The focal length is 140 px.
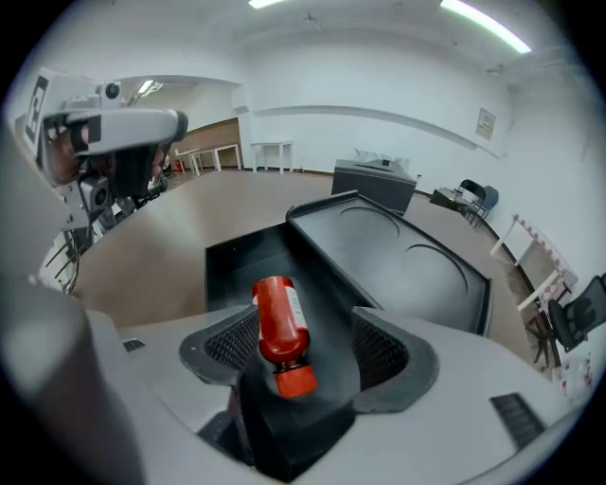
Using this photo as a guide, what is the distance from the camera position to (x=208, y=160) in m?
4.14

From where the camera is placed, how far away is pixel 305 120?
277.4 cm

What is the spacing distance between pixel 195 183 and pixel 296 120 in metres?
3.33

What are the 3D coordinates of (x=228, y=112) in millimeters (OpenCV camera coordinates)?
(-2154, -3609, 3038)

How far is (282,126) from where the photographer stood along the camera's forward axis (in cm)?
300.9

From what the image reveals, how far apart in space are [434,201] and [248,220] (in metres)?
2.59

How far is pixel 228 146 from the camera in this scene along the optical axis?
3262 mm

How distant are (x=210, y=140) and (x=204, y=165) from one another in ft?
3.06

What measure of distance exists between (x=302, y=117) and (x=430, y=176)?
3219 mm

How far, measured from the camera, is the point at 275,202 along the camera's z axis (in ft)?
1.43

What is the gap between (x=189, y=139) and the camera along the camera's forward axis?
3.97 metres

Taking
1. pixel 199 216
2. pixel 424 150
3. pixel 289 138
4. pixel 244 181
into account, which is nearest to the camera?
pixel 199 216

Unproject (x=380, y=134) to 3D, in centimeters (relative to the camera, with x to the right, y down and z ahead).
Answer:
(161.2, -218.2, 244.0)

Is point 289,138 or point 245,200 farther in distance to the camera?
point 289,138

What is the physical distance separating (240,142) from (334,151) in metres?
2.69

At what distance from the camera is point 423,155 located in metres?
2.30

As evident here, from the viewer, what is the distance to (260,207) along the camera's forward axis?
0.41 meters

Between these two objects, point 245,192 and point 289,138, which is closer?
point 245,192

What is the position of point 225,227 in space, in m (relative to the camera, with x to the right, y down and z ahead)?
(-0.198, -0.026, 0.338)

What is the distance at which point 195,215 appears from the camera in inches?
15.35

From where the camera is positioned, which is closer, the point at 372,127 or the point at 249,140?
the point at 372,127

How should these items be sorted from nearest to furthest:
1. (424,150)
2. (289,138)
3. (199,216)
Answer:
1. (199,216)
2. (424,150)
3. (289,138)

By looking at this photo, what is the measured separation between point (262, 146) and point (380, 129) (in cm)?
291.0
